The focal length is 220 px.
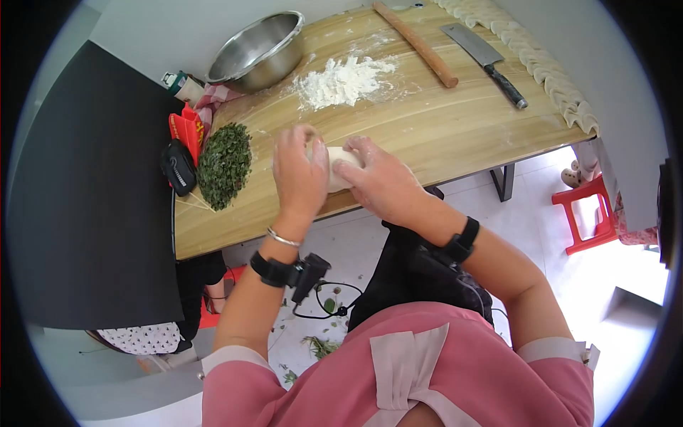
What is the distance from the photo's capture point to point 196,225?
1.517 feet

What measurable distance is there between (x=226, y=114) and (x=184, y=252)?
39.3 centimetres

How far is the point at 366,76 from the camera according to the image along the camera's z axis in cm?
37.9

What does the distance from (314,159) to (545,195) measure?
115.2cm

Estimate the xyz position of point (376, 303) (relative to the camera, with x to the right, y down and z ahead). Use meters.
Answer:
(0.085, 0.210, 0.482)

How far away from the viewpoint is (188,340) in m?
0.674

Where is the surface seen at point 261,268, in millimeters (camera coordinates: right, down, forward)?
(-104, 72, 269)

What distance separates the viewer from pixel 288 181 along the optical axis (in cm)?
27.3

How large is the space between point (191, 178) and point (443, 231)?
1.875 feet

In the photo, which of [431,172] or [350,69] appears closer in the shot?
[431,172]

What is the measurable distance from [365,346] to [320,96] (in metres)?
0.447

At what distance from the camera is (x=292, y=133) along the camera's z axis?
0.274 m

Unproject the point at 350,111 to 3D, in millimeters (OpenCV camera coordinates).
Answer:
(18, -191, 380)

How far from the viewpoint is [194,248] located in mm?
455

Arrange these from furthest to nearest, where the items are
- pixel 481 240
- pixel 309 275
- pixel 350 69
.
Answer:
pixel 350 69, pixel 309 275, pixel 481 240

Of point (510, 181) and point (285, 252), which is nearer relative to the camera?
point (285, 252)

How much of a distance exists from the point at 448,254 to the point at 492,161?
0.174m

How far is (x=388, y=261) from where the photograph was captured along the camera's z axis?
508 mm

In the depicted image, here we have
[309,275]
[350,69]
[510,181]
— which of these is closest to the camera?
[309,275]

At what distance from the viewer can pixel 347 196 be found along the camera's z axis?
354mm

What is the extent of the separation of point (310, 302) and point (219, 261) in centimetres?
51.4

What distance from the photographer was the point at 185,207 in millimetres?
494

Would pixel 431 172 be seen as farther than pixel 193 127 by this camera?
No
